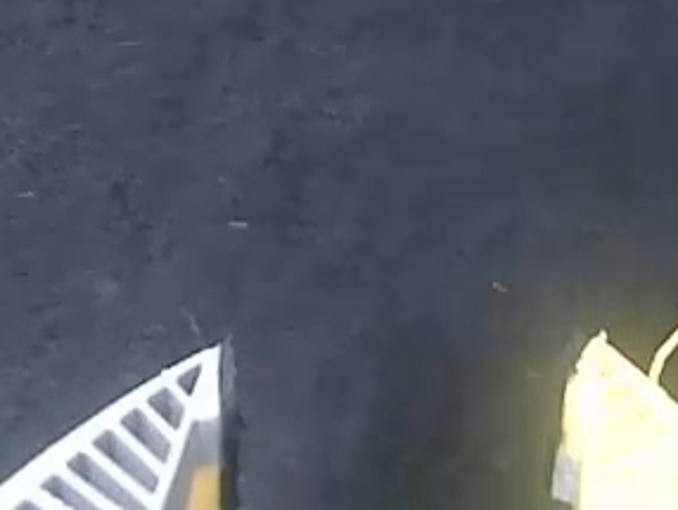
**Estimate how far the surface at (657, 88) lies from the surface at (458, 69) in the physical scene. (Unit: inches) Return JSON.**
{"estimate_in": 1.2}

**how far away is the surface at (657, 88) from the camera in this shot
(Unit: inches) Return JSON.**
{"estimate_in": 6.6}

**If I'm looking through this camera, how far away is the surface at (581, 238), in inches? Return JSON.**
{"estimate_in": 6.5}

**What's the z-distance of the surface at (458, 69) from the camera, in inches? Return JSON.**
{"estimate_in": 6.6}

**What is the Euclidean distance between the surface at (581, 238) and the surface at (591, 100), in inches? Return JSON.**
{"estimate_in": 0.9}

